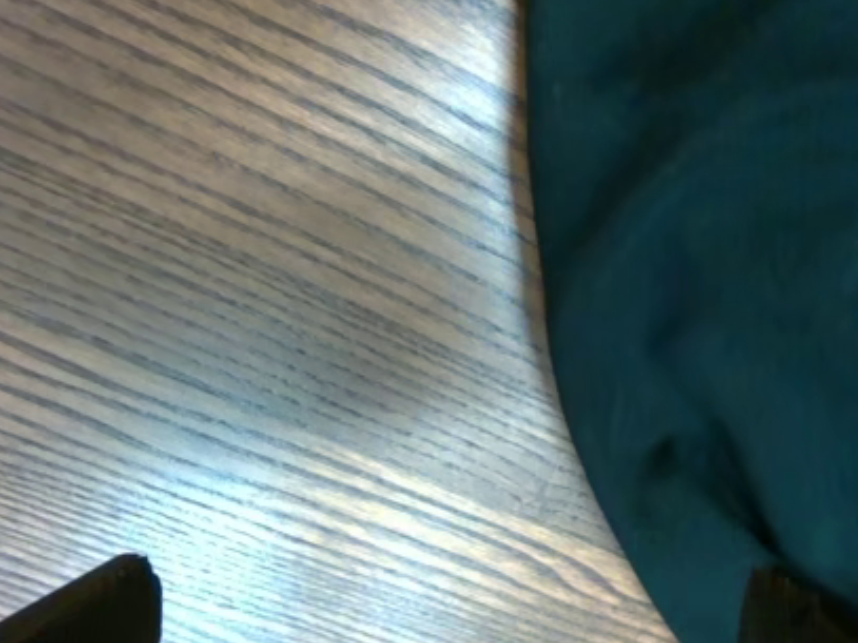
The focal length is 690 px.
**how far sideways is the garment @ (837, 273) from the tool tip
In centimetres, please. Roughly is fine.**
11 right

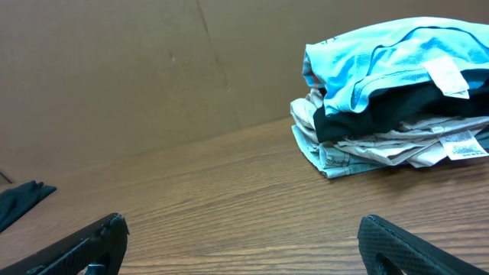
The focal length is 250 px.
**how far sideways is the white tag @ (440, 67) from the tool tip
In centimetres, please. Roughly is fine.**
22 right

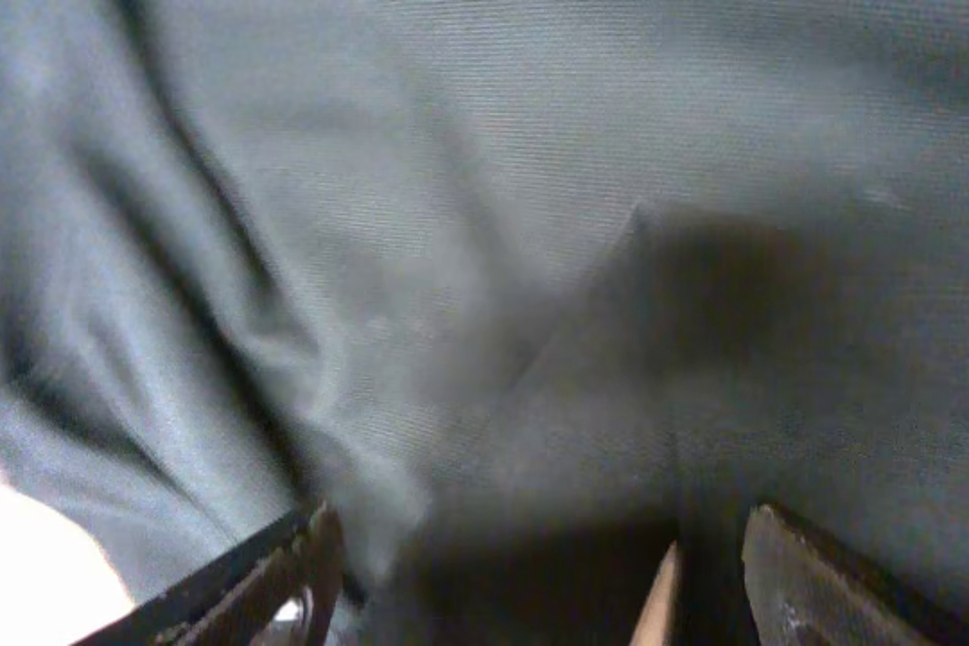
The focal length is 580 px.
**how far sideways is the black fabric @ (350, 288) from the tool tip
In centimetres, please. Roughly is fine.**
4 left

